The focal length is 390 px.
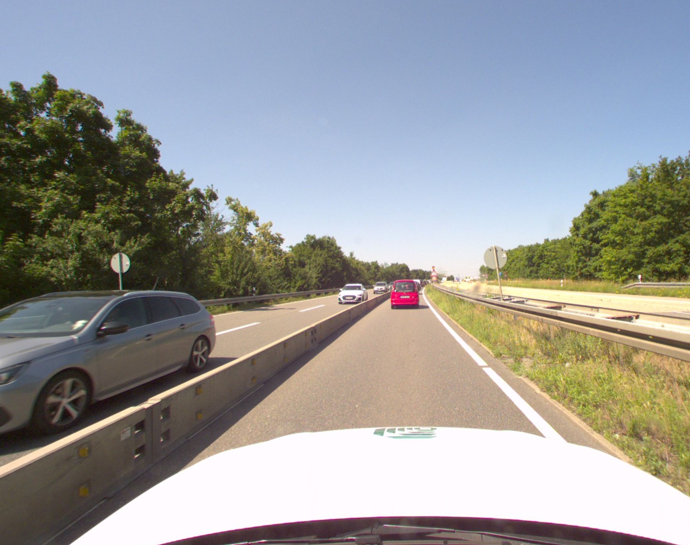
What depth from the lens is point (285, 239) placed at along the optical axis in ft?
165

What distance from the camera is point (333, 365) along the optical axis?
289 inches

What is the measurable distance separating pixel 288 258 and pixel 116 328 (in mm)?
43868

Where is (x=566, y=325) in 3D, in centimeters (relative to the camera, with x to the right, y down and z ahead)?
(381, 89, 620)

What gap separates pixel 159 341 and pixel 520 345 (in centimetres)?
664

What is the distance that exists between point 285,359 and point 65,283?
51.6 feet

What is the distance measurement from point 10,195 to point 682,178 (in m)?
43.6

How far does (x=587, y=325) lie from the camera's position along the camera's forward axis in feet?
18.2

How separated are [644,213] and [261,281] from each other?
33.0 m

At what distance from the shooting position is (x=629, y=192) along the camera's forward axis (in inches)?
1293

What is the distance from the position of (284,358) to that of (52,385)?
3.15 meters

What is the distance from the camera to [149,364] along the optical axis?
592 cm

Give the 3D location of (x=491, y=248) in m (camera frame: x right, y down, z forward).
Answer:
(4.76, -0.79, 12.07)

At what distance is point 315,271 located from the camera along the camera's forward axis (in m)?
54.1

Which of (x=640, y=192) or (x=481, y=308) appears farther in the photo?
(x=640, y=192)

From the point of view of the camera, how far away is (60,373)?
502 centimetres

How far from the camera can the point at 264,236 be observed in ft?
160

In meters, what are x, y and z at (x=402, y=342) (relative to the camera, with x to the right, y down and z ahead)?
(1.50, 1.75, 9.76)

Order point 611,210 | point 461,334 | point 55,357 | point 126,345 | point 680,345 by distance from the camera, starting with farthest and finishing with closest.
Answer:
1. point 611,210
2. point 461,334
3. point 126,345
4. point 55,357
5. point 680,345

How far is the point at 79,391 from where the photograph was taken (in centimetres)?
523

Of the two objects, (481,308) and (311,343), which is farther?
(481,308)

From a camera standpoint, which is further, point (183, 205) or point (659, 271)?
point (659, 271)

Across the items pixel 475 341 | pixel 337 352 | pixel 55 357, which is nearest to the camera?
pixel 55 357
